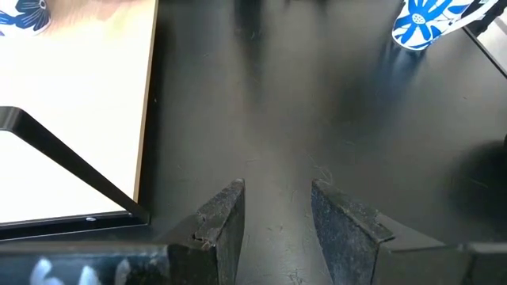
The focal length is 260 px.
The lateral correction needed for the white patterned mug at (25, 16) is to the left.
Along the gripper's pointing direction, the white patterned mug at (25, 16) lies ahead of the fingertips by 22.3 cm.
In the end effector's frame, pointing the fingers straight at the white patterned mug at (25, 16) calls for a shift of 27.1 cm to the left and 9.4 cm up.
